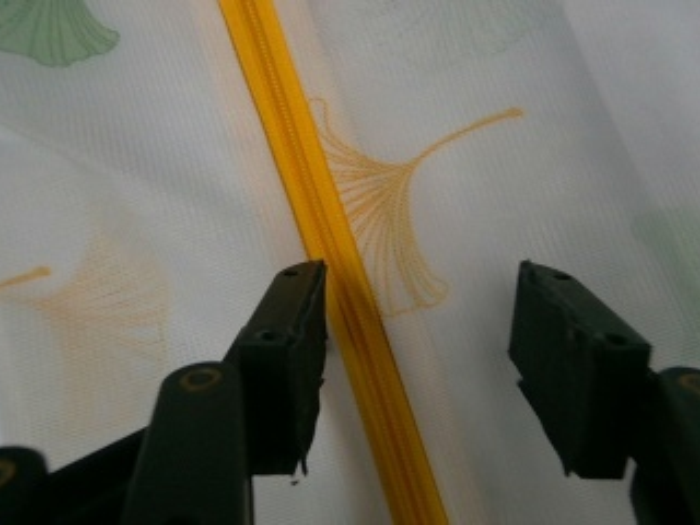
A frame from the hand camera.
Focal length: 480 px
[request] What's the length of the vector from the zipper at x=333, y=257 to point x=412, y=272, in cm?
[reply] 1.9cm
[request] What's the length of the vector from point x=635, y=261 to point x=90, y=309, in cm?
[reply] 12.8cm
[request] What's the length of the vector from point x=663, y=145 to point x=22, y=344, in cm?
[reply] 15.9cm
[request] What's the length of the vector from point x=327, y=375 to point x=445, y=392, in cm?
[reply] 2.7cm
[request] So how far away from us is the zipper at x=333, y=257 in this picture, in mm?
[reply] 111mm
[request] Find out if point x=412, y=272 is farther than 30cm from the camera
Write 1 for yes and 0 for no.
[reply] 0
